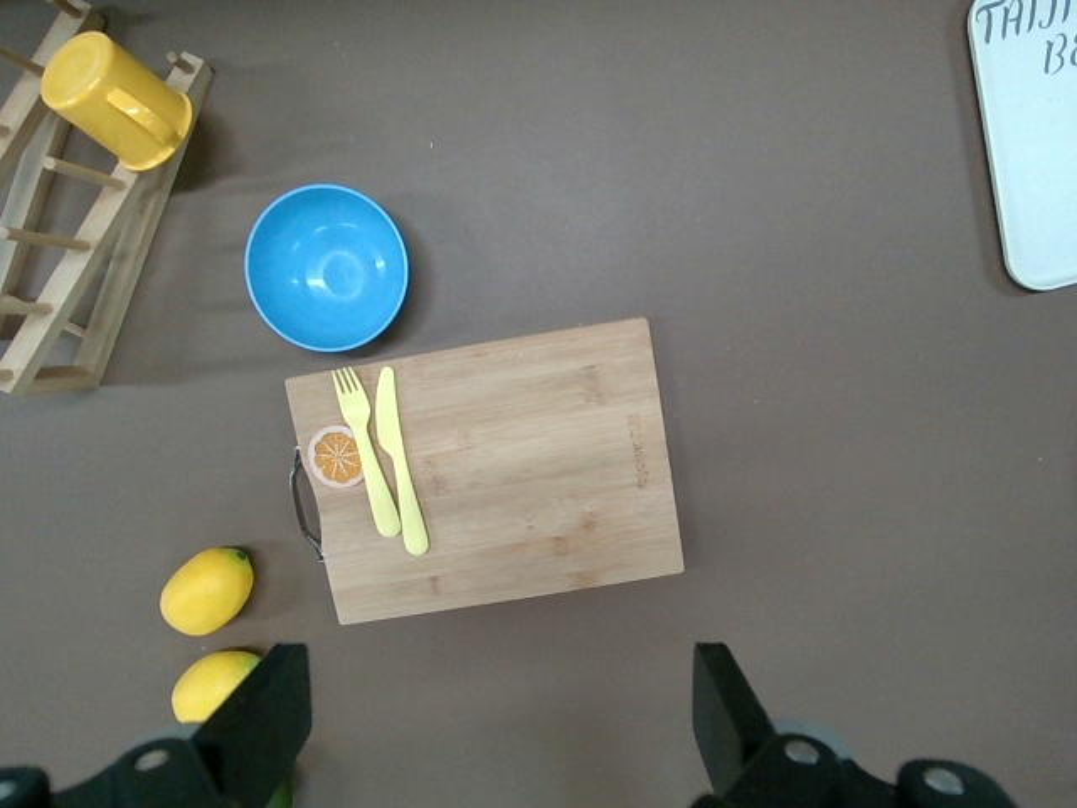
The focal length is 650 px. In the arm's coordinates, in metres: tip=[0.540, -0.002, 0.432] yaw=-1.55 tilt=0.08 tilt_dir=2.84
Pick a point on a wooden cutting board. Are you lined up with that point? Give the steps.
Wooden cutting board: at (535, 433)
Spot straight below the gripper: (544, 404)
Error right in the image: about -0.009 m
Error up in the image: about -0.026 m
Image right, in the arm's axes = (cos(yaw), sin(yaw)) = (cos(-1.55), sin(-1.55)) = (0.021, -1.000)
Image up, in the arm's axes = (-sin(yaw), cos(yaw)) = (1.000, 0.021)
Move = error right * image right + error up * image up = -0.009 * (0.021, -1.000) + (-0.026) * (1.000, 0.021) = (-0.026, 0.008) m
Target = tip + move = (0.540, -0.002) + (-0.026, 0.008) = (0.514, 0.006) m
Length of the move = sqrt((-0.026)^2 + 0.008^2) = 0.027 m
Lined up (within 0.02 m)? 0.027 >= 0.02, so no
